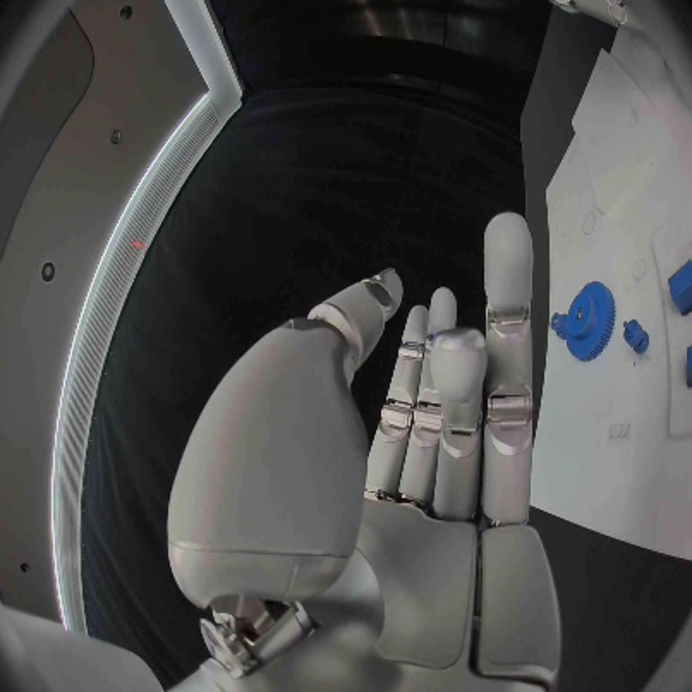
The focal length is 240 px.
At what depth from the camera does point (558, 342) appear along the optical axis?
209 mm

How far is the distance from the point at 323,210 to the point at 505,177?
0.651 metres

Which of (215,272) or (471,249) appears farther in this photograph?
(215,272)

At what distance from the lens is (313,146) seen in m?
0.845

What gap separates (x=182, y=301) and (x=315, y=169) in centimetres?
67.9

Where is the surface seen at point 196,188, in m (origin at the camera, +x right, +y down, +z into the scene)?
(-0.855, -0.735, 1.068)

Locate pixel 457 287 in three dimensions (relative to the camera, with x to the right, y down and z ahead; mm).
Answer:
(292, -126, 563)

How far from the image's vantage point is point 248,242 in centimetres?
78.5

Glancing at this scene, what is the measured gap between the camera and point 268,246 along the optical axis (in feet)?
2.460

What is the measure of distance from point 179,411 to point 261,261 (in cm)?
51.7

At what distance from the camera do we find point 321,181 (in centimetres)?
76.9

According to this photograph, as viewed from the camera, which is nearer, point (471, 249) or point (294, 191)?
point (471, 249)

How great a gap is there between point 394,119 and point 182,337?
109.3 cm

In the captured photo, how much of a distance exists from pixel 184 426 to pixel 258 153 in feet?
3.349

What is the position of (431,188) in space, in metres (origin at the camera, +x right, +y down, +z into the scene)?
(0.270, -0.407, 0.651)

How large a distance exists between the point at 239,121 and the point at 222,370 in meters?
1.362

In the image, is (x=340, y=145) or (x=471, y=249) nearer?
(x=471, y=249)

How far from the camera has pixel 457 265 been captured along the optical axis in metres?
0.575

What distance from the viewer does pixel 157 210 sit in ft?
3.651

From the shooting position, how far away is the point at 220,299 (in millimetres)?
752

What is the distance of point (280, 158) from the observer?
0.881 m
